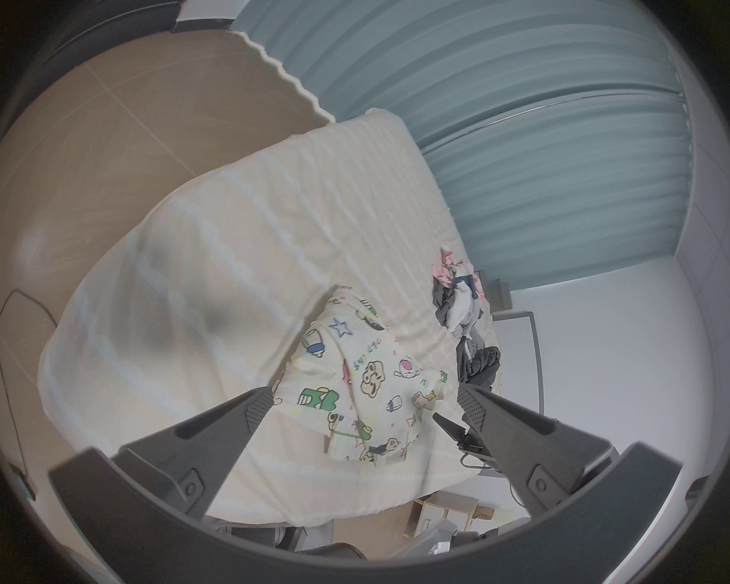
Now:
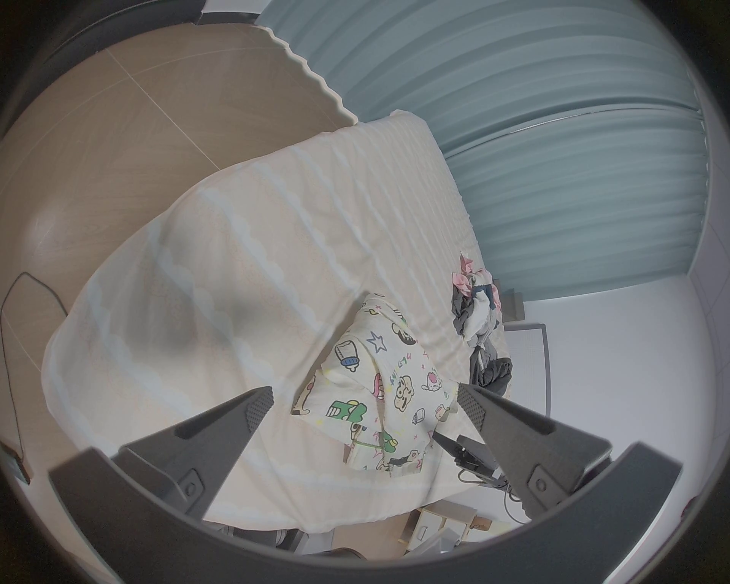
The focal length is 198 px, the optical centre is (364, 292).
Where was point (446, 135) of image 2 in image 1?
[425, 129]
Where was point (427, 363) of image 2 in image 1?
[400, 350]
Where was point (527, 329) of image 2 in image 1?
[514, 317]
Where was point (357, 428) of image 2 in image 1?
[334, 418]
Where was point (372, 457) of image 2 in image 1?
[353, 448]
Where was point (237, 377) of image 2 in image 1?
[210, 370]
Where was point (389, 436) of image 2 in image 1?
[362, 423]
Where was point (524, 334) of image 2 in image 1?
[511, 323]
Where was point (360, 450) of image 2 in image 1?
[339, 440]
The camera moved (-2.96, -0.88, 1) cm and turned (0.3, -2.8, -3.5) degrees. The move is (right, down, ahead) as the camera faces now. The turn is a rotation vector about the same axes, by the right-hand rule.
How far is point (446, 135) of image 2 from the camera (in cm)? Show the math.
In image 1: (425, 129)
Lens distortion: too large to triangulate
Depth ≈ 97.8 cm
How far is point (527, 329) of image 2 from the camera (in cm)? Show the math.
In image 1: (514, 317)
Lens distortion: too large to triangulate
Depth ≈ 161.3 cm
